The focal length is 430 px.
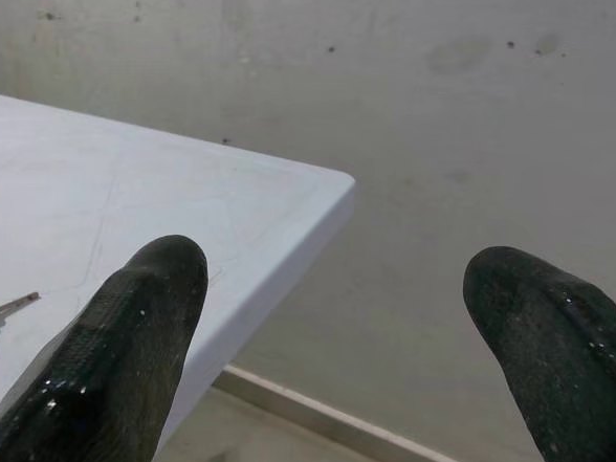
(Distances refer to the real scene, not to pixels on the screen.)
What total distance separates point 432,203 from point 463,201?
0.047m

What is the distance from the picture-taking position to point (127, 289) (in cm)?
7.2

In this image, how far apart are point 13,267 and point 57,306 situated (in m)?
0.060

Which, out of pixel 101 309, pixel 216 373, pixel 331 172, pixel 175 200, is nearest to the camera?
pixel 101 309

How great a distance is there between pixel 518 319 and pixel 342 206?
0.324 meters

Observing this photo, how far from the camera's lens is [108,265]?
0.286 m

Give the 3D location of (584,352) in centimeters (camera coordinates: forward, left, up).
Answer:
(6.5, -4.2, -1.9)

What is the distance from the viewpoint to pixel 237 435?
97.0 centimetres

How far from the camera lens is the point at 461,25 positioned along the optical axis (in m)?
0.539

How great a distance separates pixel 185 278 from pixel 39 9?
0.994 meters

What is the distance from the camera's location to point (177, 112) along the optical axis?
81.5 cm

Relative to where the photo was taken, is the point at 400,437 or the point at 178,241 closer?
the point at 178,241

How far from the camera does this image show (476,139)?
1.948 feet

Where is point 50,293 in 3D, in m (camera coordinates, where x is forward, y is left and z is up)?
(0.256, 0.154, -0.038)

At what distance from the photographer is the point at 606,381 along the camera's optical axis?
6.1 centimetres

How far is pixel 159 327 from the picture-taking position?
7.4cm

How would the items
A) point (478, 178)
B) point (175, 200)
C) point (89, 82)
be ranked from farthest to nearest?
point (89, 82), point (478, 178), point (175, 200)

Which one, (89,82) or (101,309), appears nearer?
(101,309)

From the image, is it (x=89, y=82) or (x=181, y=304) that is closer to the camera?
(x=181, y=304)

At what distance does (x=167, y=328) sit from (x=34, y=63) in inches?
40.77

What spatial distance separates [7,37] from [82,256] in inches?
33.60

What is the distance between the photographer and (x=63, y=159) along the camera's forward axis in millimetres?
448

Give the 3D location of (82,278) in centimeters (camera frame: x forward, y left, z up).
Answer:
(27.3, 14.4, -3.0)
